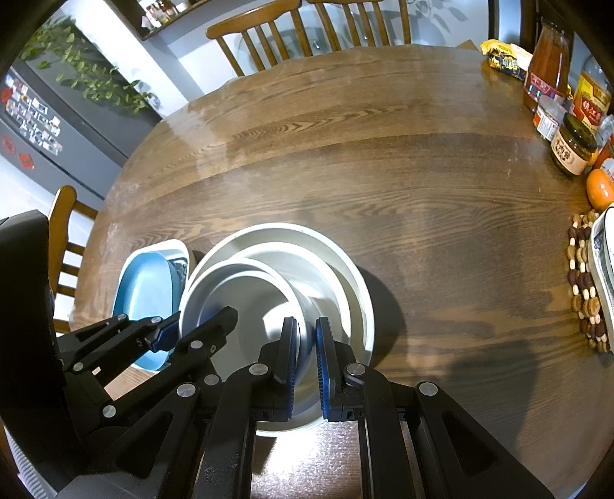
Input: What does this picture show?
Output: A black gripper is holding a white, round dish over pale plates on a wooden dining table.
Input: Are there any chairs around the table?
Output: Yes, there are wooden chairs around the table.
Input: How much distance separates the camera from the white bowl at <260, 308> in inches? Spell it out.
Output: seven inches
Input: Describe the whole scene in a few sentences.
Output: A black gripper reaches over a brown wooden table and holds a white, round dish above a stack of pale plates. A light blue dish sits to the left, while jars, bottles and a yellow and black packet are gathered at the upper right. Wooden chairs stand around the table, and a grey surface with pictures on it and some green leaves are visible at the upper left.
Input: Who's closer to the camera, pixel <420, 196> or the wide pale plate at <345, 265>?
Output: the wide pale plate at <345, 265>
